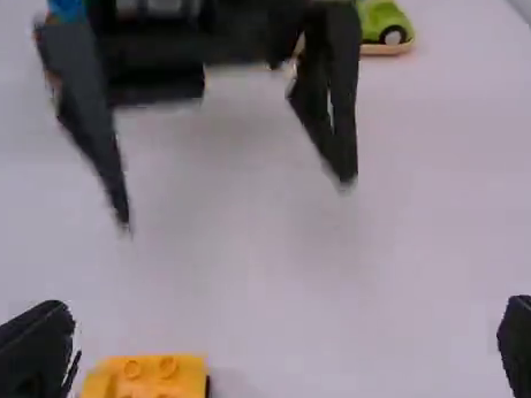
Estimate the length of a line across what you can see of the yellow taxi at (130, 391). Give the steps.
True size ≈ 5.5 cm
Endpoints: (81, 391), (207, 391)
Size in pixels = 207 - 81 = 126 px
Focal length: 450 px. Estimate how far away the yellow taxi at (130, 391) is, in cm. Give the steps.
Depth = focal length · true size / size in pixels = 450 · 5.5 / 126 = 19.6 cm
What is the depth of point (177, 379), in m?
0.210
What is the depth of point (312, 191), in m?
0.333
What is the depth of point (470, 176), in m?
0.358
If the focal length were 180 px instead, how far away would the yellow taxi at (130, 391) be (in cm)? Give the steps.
Depth = focal length · true size / size in pixels = 180 · 5.5 / 126 = 7.9 cm
